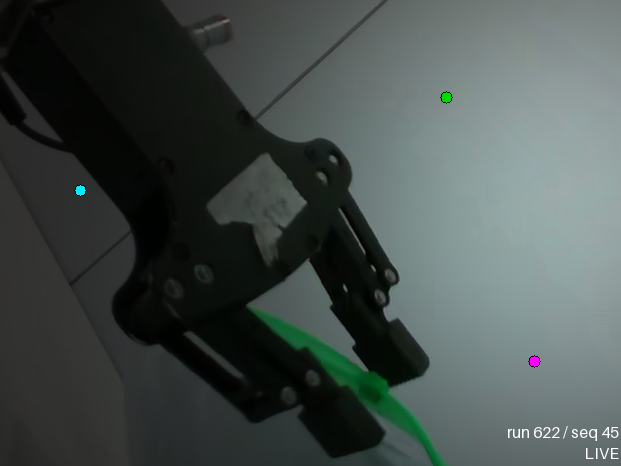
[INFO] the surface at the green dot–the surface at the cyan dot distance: 333 mm.
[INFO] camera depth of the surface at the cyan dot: 648 mm.
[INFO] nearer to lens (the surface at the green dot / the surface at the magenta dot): The surface at the magenta dot.
